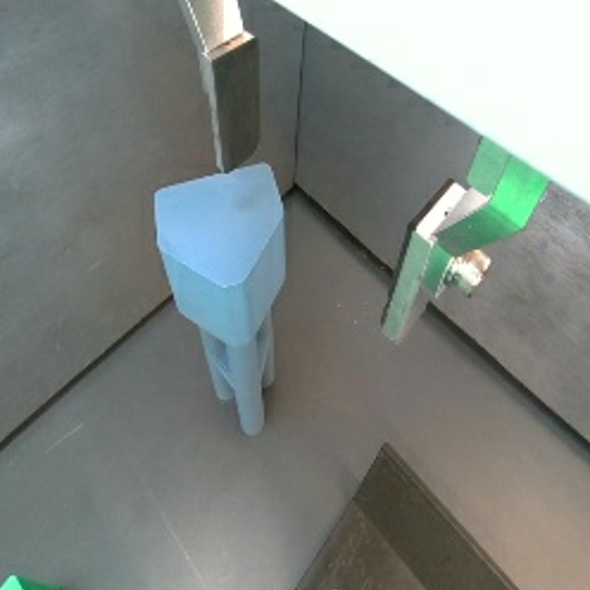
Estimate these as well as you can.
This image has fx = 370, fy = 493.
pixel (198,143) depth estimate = 35.0 cm.
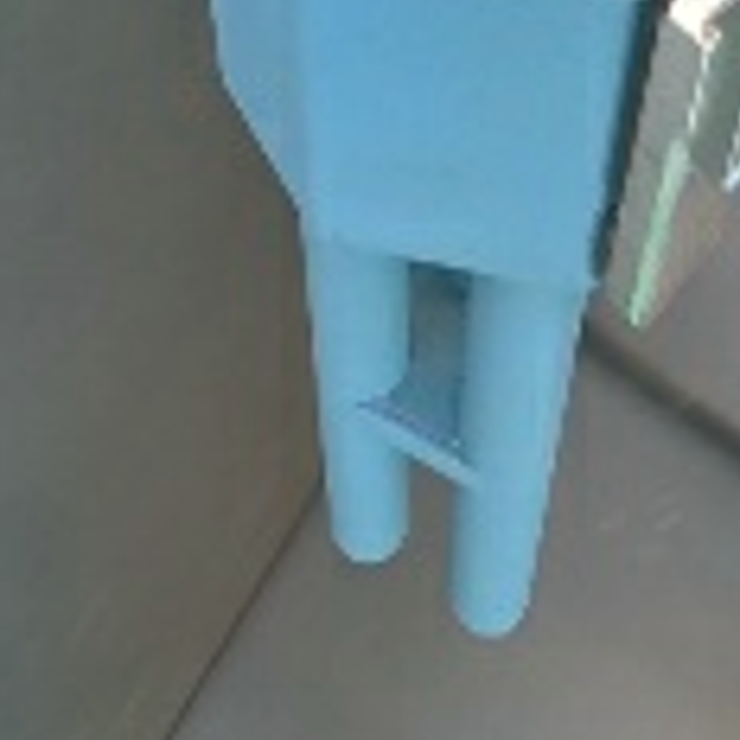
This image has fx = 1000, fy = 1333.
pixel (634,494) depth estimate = 43.5 cm.
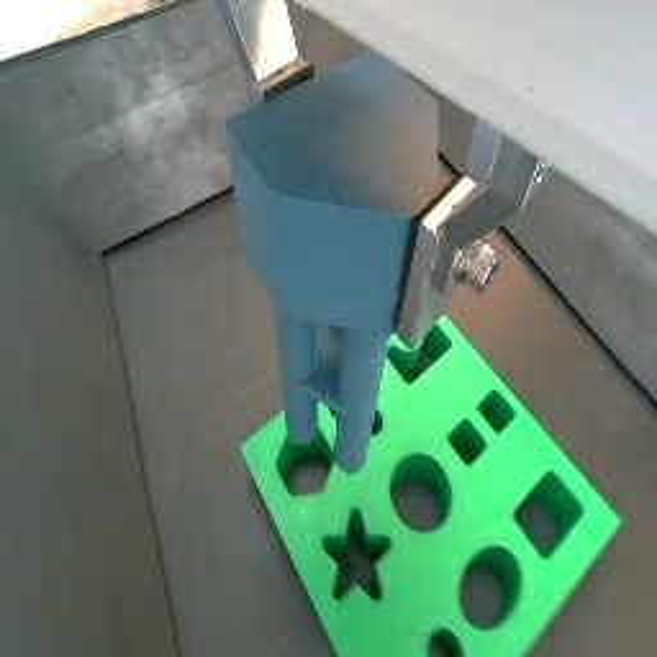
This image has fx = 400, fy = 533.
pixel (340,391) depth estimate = 19.0 cm.
